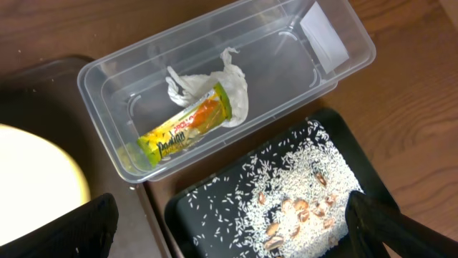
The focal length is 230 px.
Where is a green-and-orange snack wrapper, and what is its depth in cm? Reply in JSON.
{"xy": [174, 136], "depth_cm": 30.9}
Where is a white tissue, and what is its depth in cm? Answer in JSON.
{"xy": [196, 84], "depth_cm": 31.7}
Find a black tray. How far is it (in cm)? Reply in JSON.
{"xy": [182, 219], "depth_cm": 31.5}
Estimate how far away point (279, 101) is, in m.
0.36
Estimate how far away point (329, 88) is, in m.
0.32
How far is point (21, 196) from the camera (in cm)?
29.8
